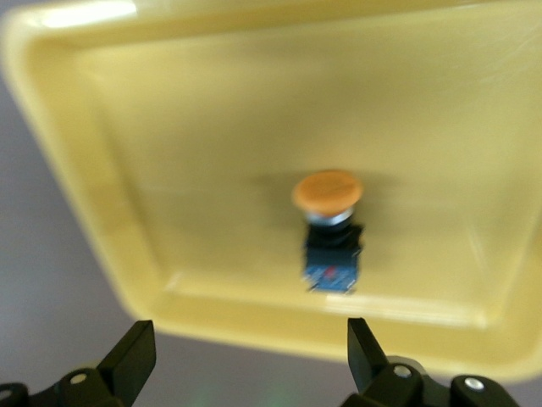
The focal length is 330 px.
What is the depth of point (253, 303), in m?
0.297
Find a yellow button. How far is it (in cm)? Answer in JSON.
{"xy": [326, 192], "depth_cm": 19.7}
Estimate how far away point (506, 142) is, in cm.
17.6
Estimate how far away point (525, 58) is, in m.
0.154
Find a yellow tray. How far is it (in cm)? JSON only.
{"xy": [179, 116], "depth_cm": 21.4}
